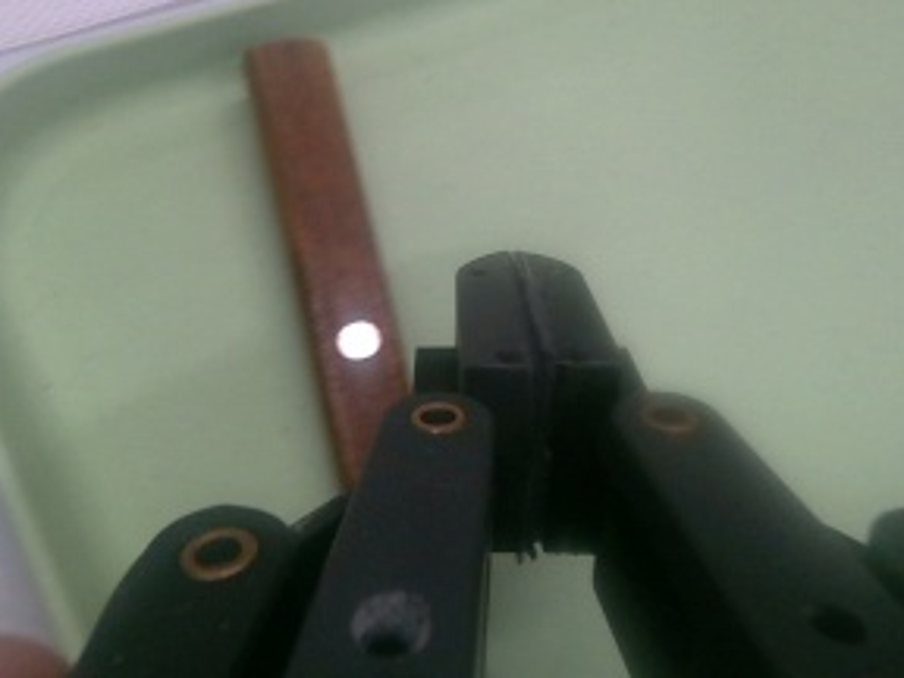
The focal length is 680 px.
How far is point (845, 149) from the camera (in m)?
0.16
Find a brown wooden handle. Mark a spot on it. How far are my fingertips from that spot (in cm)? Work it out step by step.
Where the fingertips would meet: at (504, 340), depth ~ 11.2 cm
Brown wooden handle: at (293, 83), depth ~ 13.0 cm
Ahead = object depth - fingertip depth = 13.0 - 11.2 = 1.8 cm
Right of the fingertips ~ -3.9 cm
Down from the fingertips ~ -4.8 cm
Distance = sqrt(ahead**2 + right**2 + down**2) = sqrt(1.8**2 + (-3.9)**2 + (-4.8)**2) = 6.4 cm
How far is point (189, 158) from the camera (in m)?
0.12
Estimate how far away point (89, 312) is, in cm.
10.9
